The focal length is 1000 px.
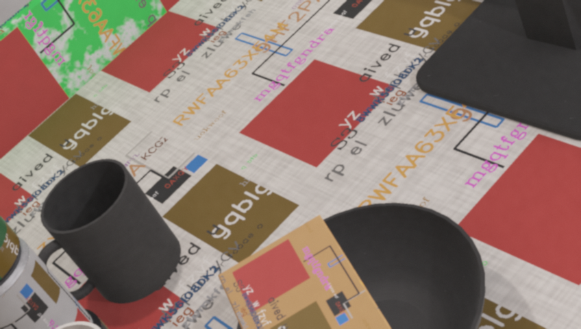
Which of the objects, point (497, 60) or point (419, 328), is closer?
point (419, 328)

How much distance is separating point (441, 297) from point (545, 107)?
0.691ft

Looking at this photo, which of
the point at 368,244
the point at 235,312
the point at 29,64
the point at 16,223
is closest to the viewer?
the point at 235,312

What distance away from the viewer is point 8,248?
784 mm

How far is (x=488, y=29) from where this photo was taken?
98.4 centimetres

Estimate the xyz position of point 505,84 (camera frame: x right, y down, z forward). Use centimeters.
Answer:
(19.7, -7.3, 91.8)

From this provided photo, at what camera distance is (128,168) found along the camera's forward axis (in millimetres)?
1082

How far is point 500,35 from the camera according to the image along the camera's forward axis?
38.21 inches

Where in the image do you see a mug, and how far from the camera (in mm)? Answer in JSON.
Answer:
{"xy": [115, 240], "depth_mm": 881}

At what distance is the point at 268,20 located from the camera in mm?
1178

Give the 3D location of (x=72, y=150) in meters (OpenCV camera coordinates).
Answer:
(-0.250, -0.016, 1.151)

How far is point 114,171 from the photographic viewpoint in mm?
930

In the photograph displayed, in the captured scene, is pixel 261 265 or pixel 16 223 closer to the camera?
pixel 261 265

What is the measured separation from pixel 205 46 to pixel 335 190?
1.131 ft

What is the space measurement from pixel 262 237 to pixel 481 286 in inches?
10.51

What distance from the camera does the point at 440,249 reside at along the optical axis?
783mm

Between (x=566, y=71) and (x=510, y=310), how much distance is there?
25.4 cm

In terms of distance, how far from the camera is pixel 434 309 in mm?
777
